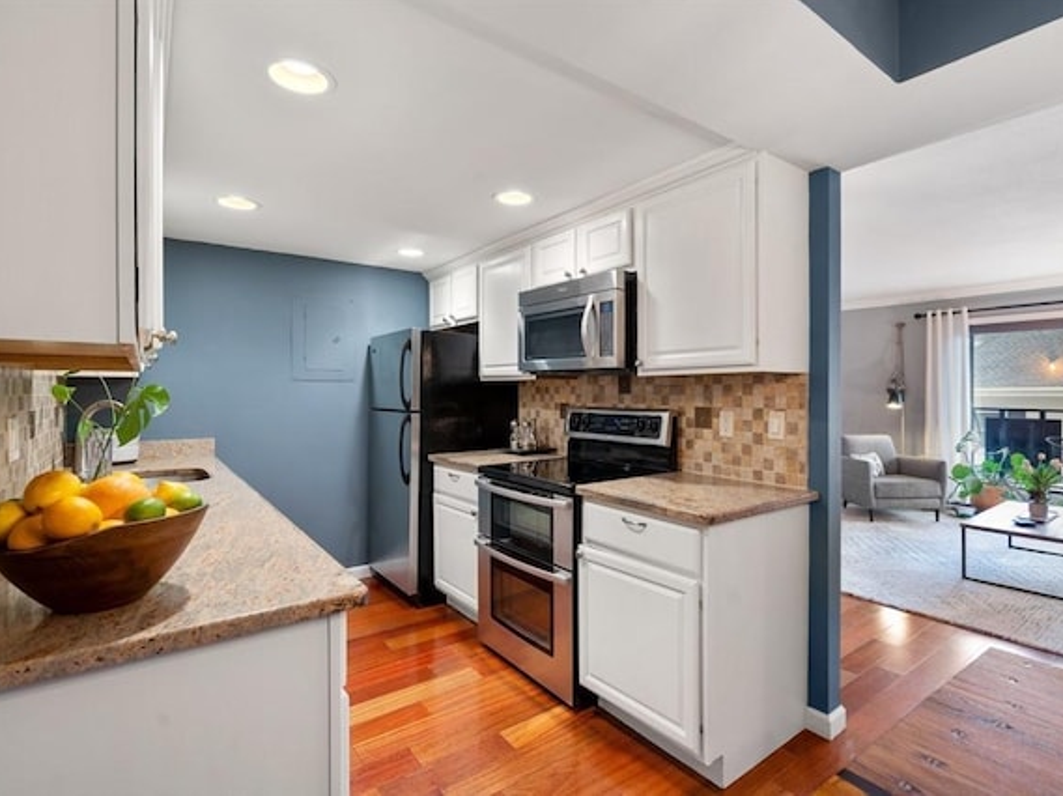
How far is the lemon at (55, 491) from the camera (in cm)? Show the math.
Endpoints: (22, 503), (78, 475)
Physical span ~ 9.1 cm
Span in pixels = sqrt((78 - 22)**2 + (503 - 475)**2) = 63 px
Focal length ~ 570 px
Distance from the camera = focal length * physical span / span in pixels = 570 * 9.1 / 63 = 82.3 cm
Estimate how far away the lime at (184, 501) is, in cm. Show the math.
Endpoints: (169, 506), (201, 496)
Physical span ~ 5.7 cm
Span in pixels = sqrt((201 - 169)**2 + (506 - 496)**2) = 34 px
Distance from the camera = focal length * physical span / span in pixels = 570 * 5.7 / 34 = 95.6 cm
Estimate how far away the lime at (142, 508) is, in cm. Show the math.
Endpoints: (123, 515), (167, 508)
Physical span ~ 6.8 cm
Span in pixels = sqrt((167 - 123)**2 + (515 - 508)**2) = 45 px
Distance from the camera = focal length * physical span / span in pixels = 570 * 6.8 / 45 = 86.1 cm
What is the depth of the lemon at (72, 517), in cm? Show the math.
Endpoints: (41, 517), (103, 517)
Physical span ~ 8.6 cm
Span in pixels = 103 - 41 = 62 px
Distance from the camera = focal length * physical span / span in pixels = 570 * 8.6 / 62 = 79.1 cm
